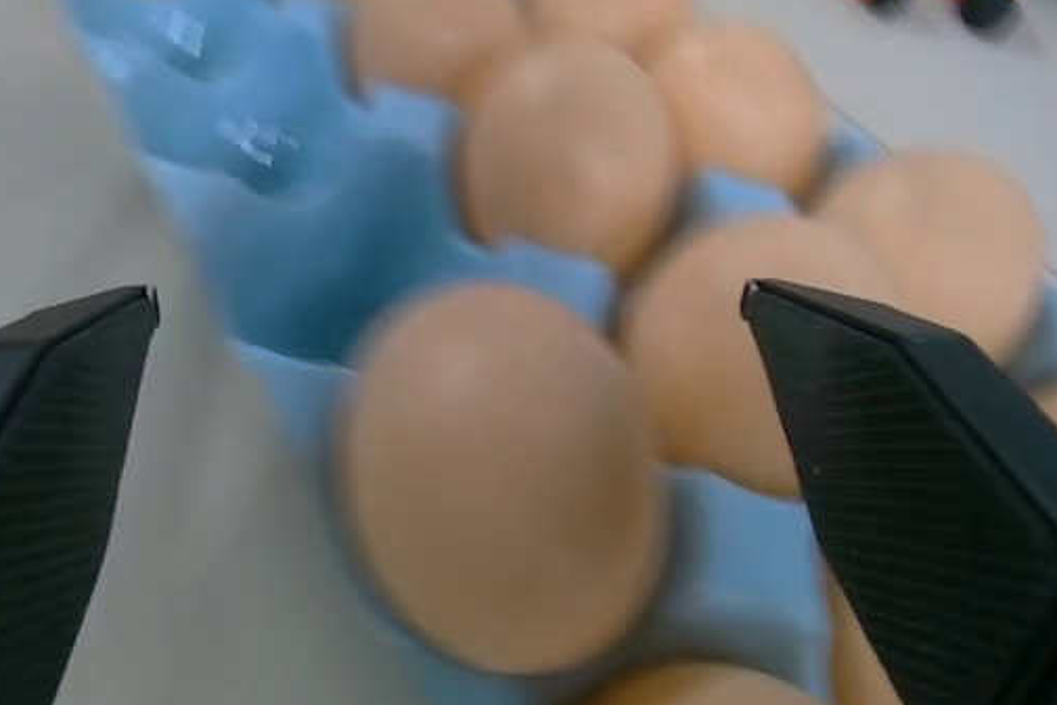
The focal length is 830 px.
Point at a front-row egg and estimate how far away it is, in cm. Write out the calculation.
Location: (505, 496)
Endpoints: (438, 294), (562, 667)
Size in pixels = √((562 − 438)² + (667 − 294)²) = 393 px
Physical size ≈ 5.1 cm
Distance = focal length × physical size ÷ size in pixels = 830 × 5.1 ÷ 393 = 10.8 cm
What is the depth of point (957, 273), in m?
0.15
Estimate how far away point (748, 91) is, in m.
0.18
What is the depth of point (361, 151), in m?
0.17
